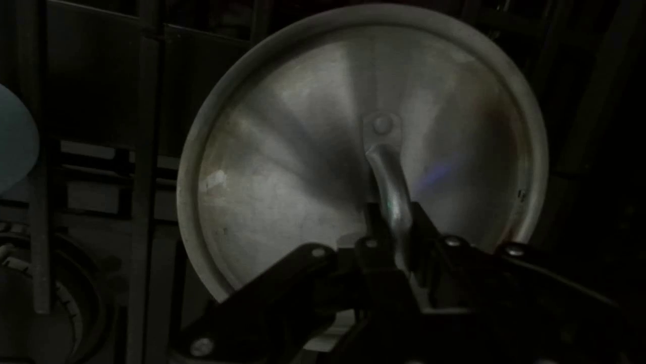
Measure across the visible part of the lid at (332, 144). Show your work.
True size ≈ 18.0 cm
Edge pixels: (179, 173), (537, 106)
Size in the image = √((537 - 179)² + (173 - 106)²) = 364 px
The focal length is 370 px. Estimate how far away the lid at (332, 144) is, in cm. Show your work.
Distance from the camera = focal length × true size / size in the image = 370 × 18.0 / 364 = 18.3 cm
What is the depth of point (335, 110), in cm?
17.5
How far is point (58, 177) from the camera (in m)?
0.208
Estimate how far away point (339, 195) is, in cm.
18.5
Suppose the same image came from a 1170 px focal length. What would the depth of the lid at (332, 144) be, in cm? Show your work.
Distance from the camera = focal length × true size / size in the image = 1170 × 18.0 / 364 = 57.9 cm
